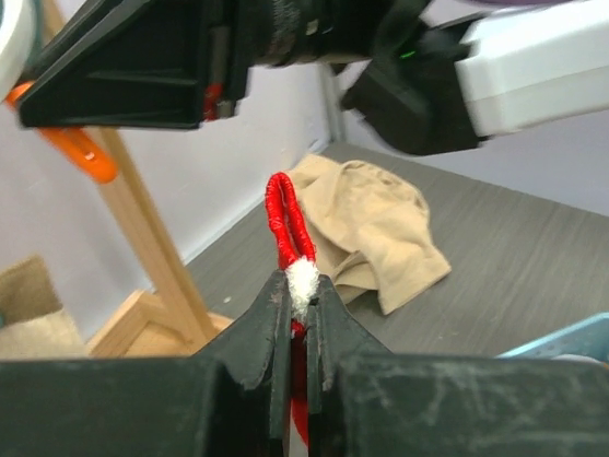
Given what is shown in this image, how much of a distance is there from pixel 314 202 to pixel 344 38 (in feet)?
1.480

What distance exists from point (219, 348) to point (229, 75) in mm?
178

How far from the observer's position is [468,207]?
2.311 feet

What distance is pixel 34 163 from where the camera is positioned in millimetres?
529

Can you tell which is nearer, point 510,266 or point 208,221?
point 510,266

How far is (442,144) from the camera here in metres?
0.271

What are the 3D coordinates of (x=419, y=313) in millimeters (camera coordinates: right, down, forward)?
(140, 103, 576)

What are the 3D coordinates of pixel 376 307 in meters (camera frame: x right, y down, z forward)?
(0.090, 0.099, 0.593)

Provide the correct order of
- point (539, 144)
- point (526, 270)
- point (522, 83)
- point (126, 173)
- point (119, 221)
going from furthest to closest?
1. point (539, 144)
2. point (526, 270)
3. point (119, 221)
4. point (126, 173)
5. point (522, 83)

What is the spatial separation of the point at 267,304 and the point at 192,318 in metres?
0.429

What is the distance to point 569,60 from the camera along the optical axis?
219mm

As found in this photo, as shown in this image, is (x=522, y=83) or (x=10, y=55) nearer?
(x=10, y=55)

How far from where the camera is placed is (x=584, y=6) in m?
0.211

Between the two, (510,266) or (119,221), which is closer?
(119,221)

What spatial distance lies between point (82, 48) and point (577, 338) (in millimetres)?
462

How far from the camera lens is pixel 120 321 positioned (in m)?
0.588

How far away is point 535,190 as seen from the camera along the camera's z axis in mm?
716

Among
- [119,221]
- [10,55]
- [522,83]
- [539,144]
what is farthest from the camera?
[539,144]

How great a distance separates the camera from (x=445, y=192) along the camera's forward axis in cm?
73.6

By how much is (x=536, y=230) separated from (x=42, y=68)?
0.621 metres

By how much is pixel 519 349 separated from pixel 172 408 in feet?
1.502

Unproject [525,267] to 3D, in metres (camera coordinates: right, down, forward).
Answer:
(0.283, 0.050, 0.603)

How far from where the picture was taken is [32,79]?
8.41 inches
